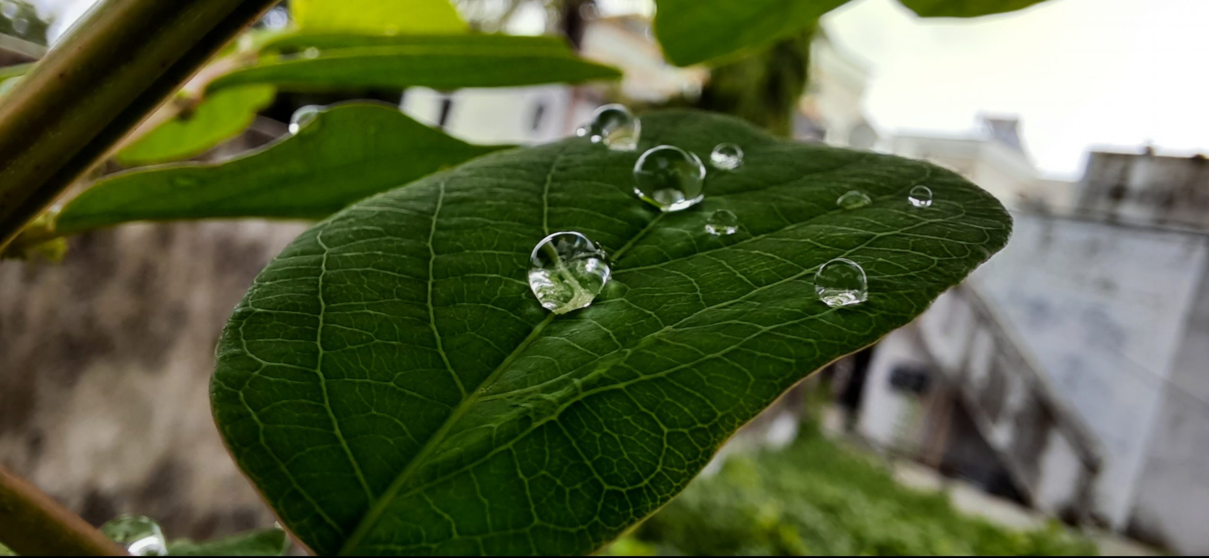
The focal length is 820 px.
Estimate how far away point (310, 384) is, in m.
0.04
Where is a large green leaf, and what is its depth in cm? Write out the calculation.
Location: (574, 396)
Edge pixels: (230, 438), (998, 202)
Size in pixels = sqrt((998 - 230)**2 + (438 - 202)**2) = 803 px
Real size ~ 4.6 cm
Depth = focal length * real size / size in pixels = 820 * 4.6 / 803 = 4.7 cm
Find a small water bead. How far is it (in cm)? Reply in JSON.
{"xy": [567, 271], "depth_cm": 5.0}
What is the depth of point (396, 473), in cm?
4.4
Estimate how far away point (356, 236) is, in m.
0.05
